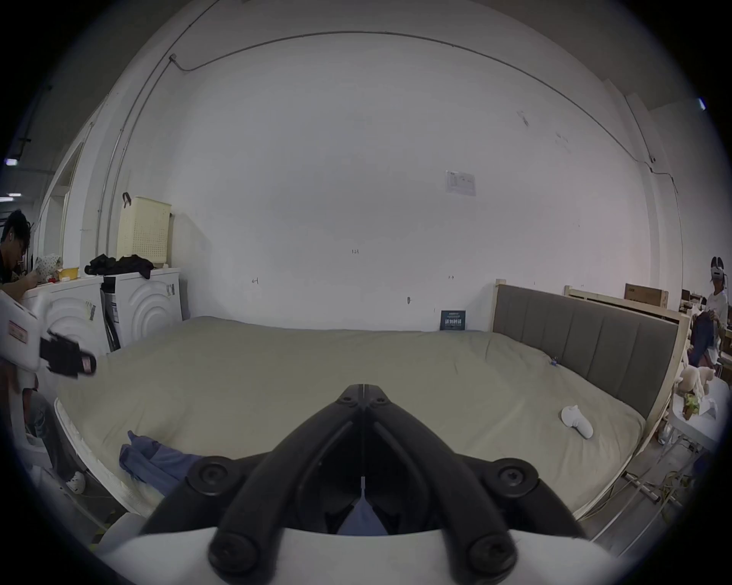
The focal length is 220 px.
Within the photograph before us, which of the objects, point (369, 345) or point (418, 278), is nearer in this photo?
point (369, 345)

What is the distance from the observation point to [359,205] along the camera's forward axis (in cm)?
124.1

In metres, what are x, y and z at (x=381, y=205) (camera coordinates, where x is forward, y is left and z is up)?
(1.244, -0.095, 0.534)

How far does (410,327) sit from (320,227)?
0.832m

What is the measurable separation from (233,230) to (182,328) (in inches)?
27.73

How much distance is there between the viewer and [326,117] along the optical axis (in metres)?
1.152

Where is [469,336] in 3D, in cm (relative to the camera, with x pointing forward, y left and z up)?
(112.3, -58.5, -24.9)

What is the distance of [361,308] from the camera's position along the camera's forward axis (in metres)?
1.310

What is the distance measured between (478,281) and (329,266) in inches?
38.13

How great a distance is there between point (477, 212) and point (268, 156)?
4.759 ft

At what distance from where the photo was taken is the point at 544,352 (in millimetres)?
743

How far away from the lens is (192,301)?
1.274 meters

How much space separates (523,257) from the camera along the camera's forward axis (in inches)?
51.40

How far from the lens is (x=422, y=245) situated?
1279mm

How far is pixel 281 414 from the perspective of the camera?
47.4 cm

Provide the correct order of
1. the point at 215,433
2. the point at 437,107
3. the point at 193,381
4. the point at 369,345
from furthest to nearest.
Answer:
1. the point at 437,107
2. the point at 369,345
3. the point at 193,381
4. the point at 215,433

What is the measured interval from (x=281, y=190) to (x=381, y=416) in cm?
144.2

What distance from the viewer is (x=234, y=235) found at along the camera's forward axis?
123.5cm

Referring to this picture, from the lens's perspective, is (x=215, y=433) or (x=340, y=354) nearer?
(x=215, y=433)

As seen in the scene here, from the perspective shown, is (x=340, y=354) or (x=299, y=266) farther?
(x=299, y=266)

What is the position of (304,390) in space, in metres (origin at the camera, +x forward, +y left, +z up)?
(0.599, 0.187, -0.296)

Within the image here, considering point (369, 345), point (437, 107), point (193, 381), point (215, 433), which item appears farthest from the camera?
point (437, 107)

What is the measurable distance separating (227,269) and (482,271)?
67.19 inches
